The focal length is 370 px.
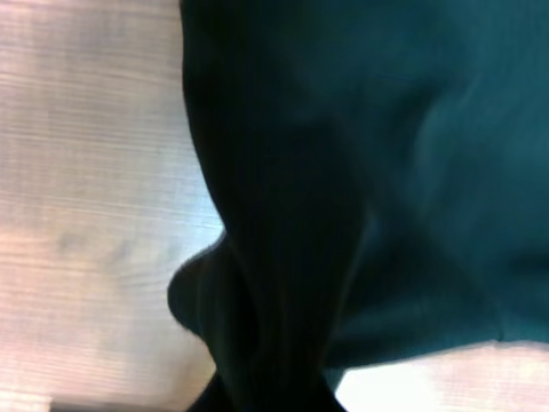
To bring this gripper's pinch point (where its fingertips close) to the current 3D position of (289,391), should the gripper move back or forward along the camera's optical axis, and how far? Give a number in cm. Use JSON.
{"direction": "back", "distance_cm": 3.4}

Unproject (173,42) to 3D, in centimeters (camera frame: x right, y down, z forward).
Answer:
(-4.5, -7.2, 16.3)

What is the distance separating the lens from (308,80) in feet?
0.557

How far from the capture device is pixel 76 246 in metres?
0.225

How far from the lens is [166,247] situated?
22.3cm

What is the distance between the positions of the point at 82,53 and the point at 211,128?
0.218 ft

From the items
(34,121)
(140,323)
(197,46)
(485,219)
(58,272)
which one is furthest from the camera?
(140,323)

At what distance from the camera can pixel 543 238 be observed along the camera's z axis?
0.210m

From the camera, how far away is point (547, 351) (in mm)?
259

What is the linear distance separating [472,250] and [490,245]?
10mm

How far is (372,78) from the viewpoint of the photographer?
6.67 inches

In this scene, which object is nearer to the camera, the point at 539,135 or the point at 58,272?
the point at 539,135

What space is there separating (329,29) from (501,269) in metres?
0.165

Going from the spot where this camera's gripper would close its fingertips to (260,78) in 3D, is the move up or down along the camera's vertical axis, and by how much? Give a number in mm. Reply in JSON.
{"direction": "up", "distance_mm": 92}

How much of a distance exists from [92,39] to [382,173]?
0.150 meters

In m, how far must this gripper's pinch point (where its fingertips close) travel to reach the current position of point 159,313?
0.179

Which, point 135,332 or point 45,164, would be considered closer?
point 45,164

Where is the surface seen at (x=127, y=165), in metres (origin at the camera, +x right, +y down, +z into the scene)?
(-0.078, -0.021, 0.195)

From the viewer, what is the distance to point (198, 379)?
0.951 ft

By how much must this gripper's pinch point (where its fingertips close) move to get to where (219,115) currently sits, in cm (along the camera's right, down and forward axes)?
(-2.4, -7.6, 7.8)

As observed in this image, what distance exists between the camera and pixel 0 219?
0.217m

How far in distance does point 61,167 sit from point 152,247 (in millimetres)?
67

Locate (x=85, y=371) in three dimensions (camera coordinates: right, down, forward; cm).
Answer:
(-15.1, 13.2, 29.1)

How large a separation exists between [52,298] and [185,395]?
13.2cm

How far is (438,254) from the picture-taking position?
209 mm

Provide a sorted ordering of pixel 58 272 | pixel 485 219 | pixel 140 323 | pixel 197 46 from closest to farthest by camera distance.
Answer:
pixel 197 46, pixel 485 219, pixel 58 272, pixel 140 323

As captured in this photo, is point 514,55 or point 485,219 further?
point 485,219
